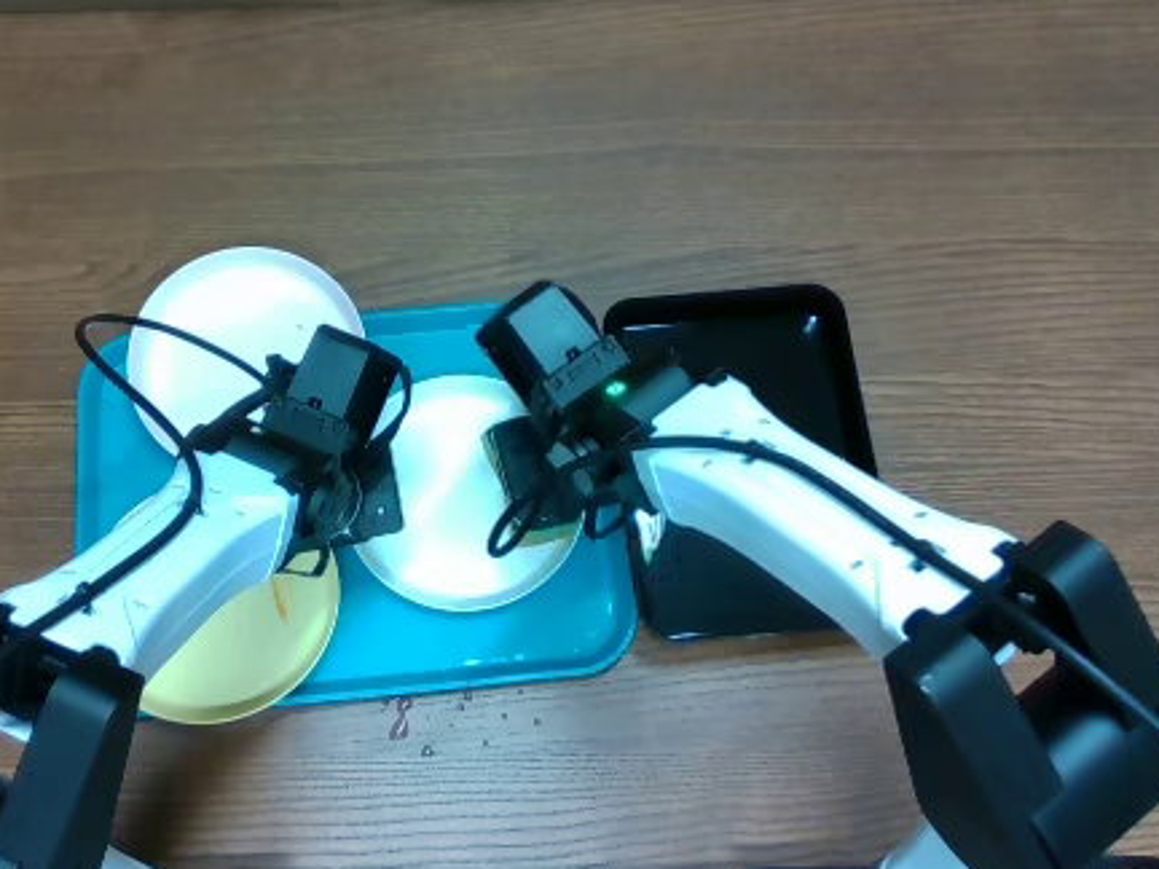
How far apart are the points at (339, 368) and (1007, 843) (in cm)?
40.9
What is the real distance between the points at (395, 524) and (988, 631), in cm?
41.4
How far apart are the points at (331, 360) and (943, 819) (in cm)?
38.9
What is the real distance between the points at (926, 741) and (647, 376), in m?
0.228
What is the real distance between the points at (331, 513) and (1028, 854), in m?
0.367
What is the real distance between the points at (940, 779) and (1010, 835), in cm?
3.2
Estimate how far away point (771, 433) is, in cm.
56.4
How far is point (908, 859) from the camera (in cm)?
63.2
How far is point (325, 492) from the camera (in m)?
0.648
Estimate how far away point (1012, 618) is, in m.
0.482
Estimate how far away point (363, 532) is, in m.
0.816
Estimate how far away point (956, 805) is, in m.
0.477
